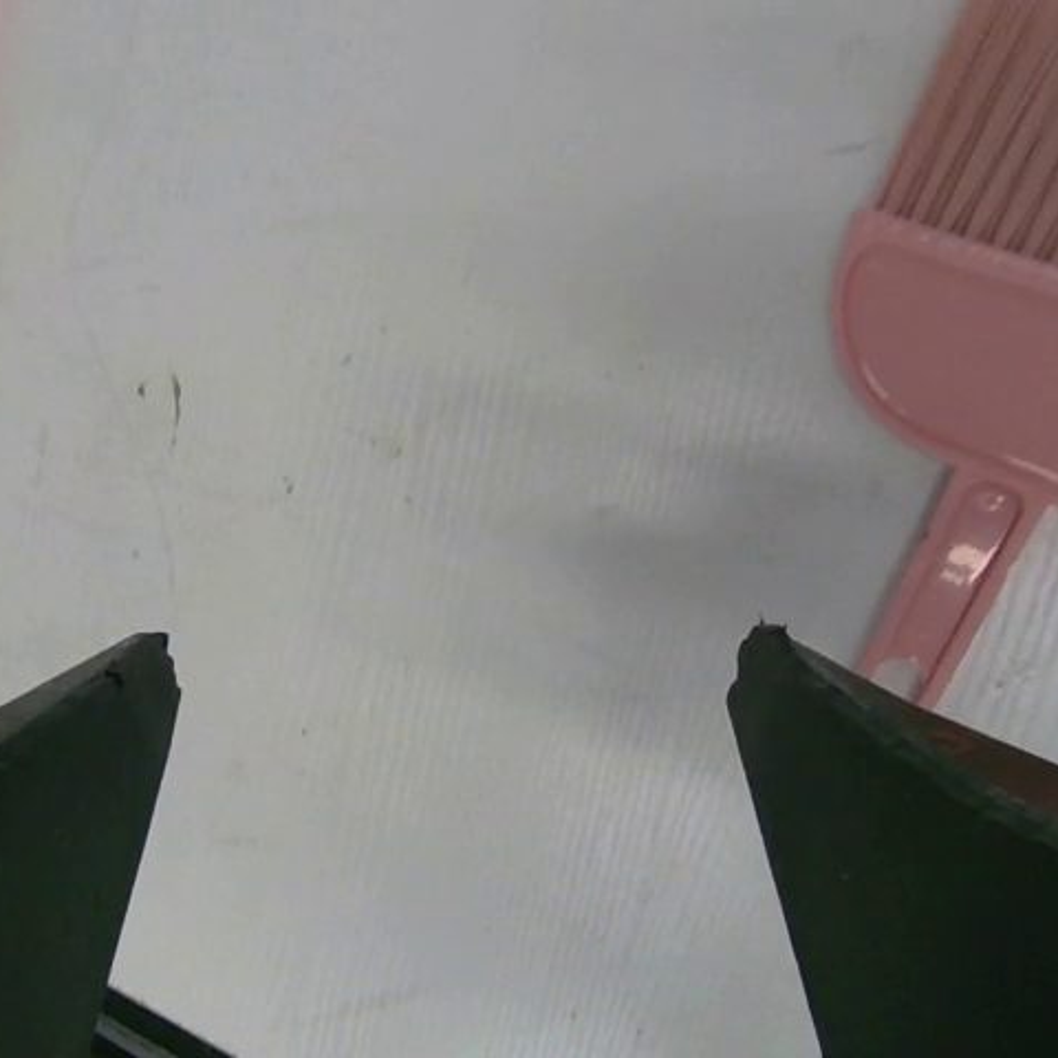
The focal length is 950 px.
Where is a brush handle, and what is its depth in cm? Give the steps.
Location: (984, 519)
Opposite edges: (906, 565), (988, 608)
Span in the image = √((988 − 906)² + (608 − 565)²) = 93 px
Real span ≈ 2.3 cm
Depth = focal length × real span / span in the image = 950 × 2.3 / 93 = 23.5 cm
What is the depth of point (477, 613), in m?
0.302
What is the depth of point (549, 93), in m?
0.280
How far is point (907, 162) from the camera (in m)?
0.244
